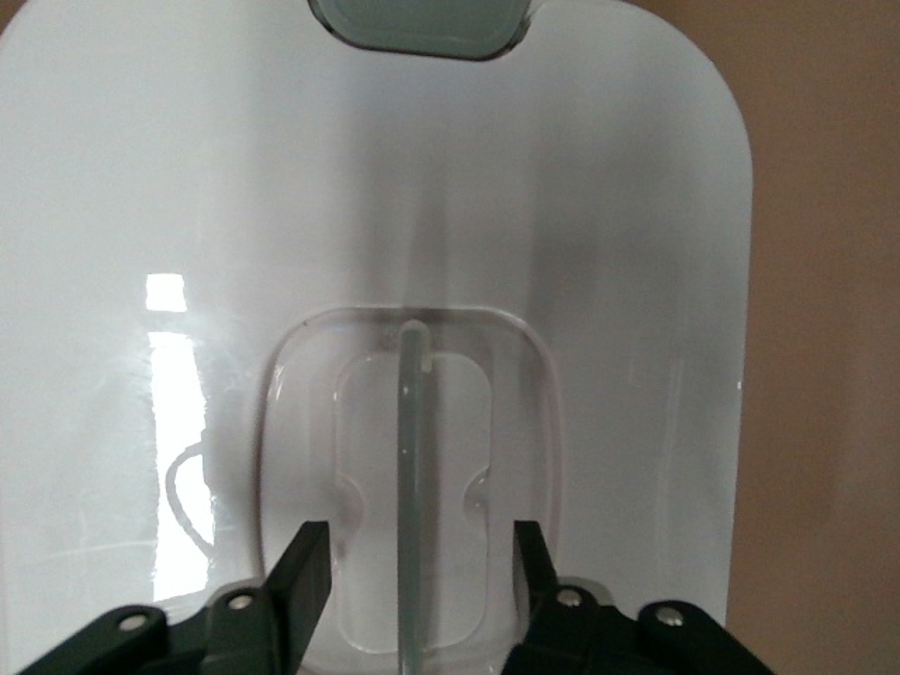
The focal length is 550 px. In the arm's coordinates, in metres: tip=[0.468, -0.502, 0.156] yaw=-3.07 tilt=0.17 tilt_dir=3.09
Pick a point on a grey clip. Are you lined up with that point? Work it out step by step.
Grey clip: at (418, 26)
Where the gripper would land: (414, 524)
Error right in the image ≈ 0.008 m
Error up in the image ≈ 0.163 m
Image right, in the arm's axes = (cos(yaw), sin(yaw)) = (cos(-3.07), sin(-3.07)) = (-0.997, -0.072)
Image up, in the arm's axes = (-sin(yaw), cos(yaw)) = (0.072, -0.997)
Move = error right × image right + error up × image up = 0.008 × (-0.997, -0.072) + 0.163 × (0.072, -0.997) = (0.004, -0.163) m
Target = tip + move = (0.468, -0.502) + (0.004, -0.163) = (0.472, -0.665) m
Distance to move = √(0.004² + (-0.163)²) = 0.163 m
Lined up (within 0.02 m)? 0.163 ≥ 0.02, so no
